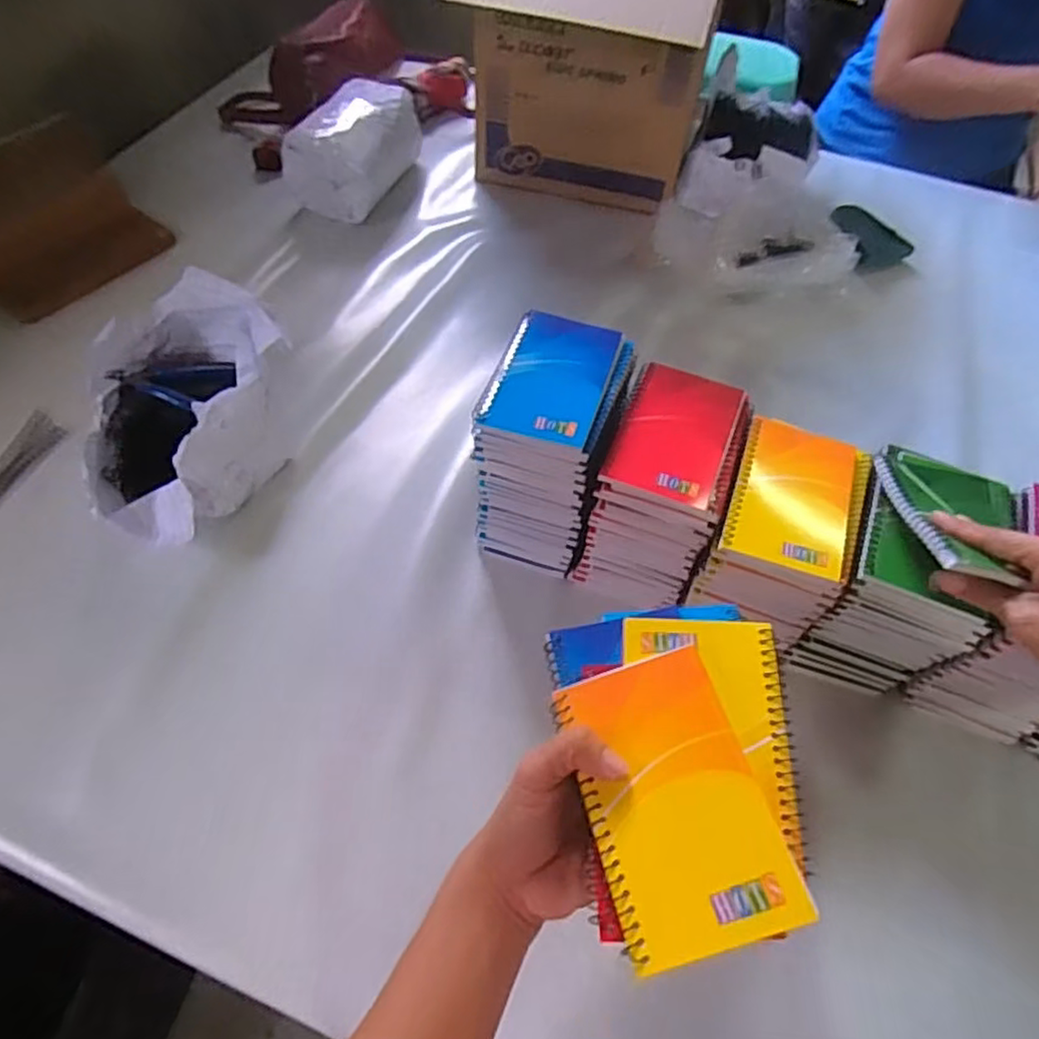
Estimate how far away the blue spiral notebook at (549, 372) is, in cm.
51.5
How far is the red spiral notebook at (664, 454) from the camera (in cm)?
51.6
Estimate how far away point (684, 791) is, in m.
0.316
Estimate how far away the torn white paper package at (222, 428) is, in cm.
63.2
